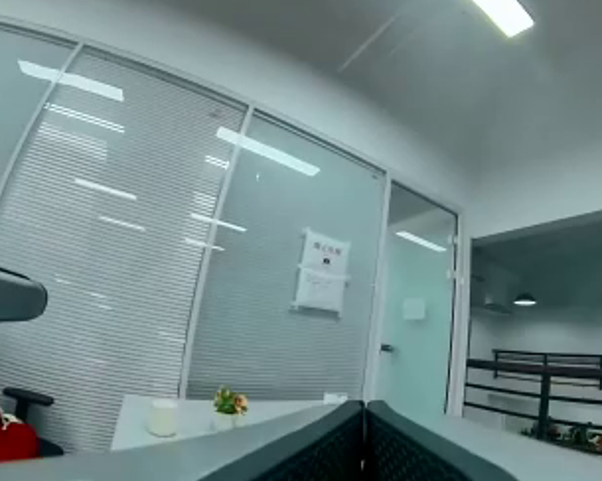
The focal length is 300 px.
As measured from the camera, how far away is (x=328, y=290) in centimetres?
176.8

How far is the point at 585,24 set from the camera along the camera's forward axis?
4.524ft

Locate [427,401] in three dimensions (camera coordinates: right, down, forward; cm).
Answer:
(103.7, 139.5, 219.1)

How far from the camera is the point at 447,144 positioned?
8.249ft

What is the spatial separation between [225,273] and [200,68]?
1212 millimetres

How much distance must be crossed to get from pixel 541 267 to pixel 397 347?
4.62 meters

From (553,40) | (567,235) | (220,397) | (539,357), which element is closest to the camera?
(220,397)

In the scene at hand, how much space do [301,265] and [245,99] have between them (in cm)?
104.2

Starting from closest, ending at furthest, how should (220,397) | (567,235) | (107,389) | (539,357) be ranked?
1. (220,397)
2. (107,389)
3. (567,235)
4. (539,357)

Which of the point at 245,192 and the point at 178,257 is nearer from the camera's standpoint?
the point at 178,257

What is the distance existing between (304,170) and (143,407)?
148.3 centimetres

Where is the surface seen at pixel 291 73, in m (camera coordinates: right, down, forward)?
(-0.102, -1.131, 1.939)

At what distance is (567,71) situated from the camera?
5.772 feet

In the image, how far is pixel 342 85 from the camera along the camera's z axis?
6.921 feet

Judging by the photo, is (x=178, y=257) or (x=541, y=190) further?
(x=541, y=190)

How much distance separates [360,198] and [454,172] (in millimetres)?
1181

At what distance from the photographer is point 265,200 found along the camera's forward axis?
1725mm

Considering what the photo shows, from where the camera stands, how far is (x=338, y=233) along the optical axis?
1881mm

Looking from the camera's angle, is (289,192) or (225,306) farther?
(289,192)

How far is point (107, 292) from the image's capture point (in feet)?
4.32

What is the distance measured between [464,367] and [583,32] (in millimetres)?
3005

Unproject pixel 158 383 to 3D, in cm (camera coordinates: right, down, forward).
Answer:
(-69.6, 65.6, 131.9)

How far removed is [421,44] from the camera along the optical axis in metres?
2.16
